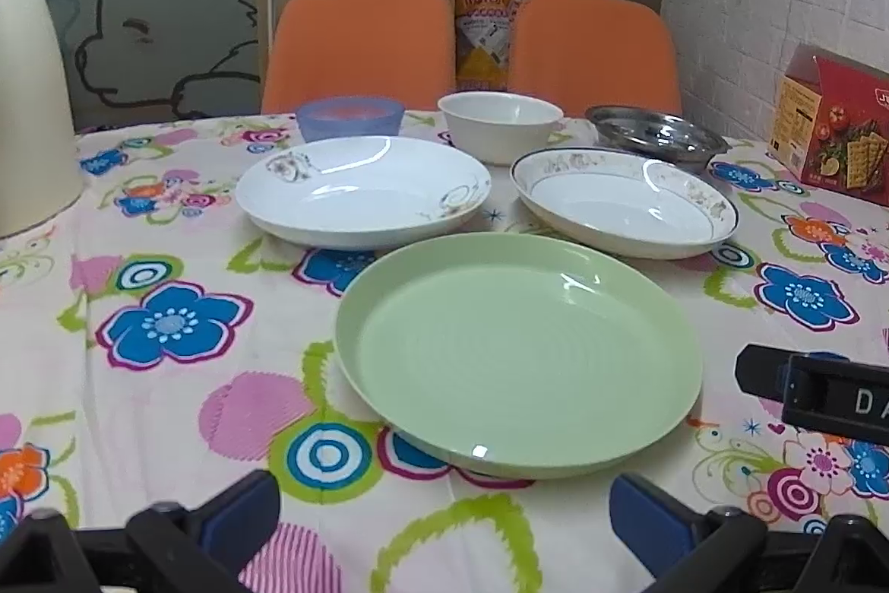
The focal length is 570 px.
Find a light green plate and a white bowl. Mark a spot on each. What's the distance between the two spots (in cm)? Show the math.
Light green plate: pixel (517, 353), depth ≈ 28.1 cm
White bowl: pixel (498, 125), depth ≈ 44.4 cm
Gap across the image ≈ 18.4 cm
Depth gap = 44.4 − 28.1 = 16.3 cm
Total distance = √(gap across the image² + depth gap²) = √(18.4² + 16.3²) = 24.6 cm
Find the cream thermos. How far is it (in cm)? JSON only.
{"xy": [4, 94], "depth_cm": 30.4}
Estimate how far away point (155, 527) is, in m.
0.082
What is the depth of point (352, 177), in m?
0.433
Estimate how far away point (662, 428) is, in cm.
22.9
